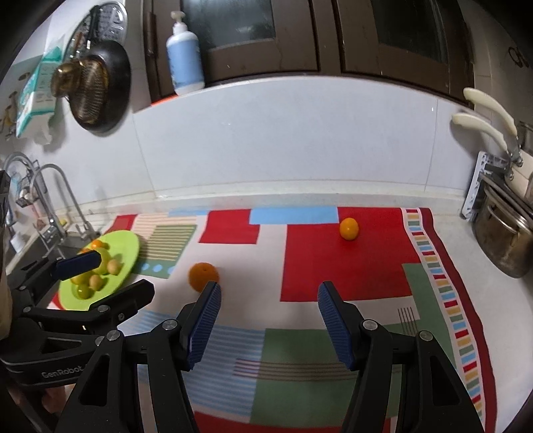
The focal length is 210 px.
- What width must the gripper clear to close on the small orange in inches?
- 1.3 inches
